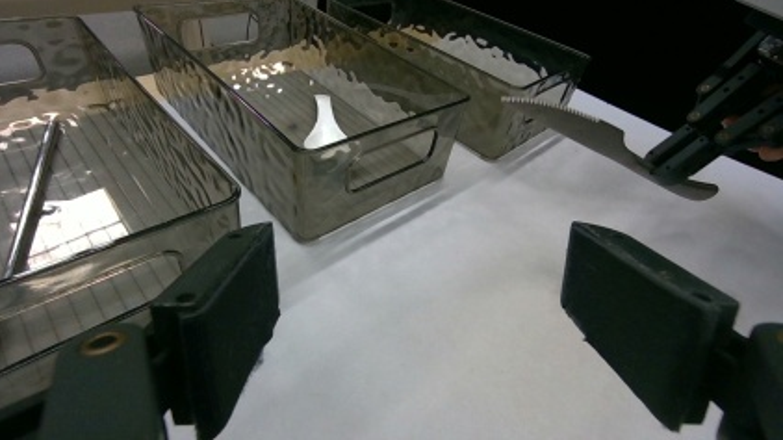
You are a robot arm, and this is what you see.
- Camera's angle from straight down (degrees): 47
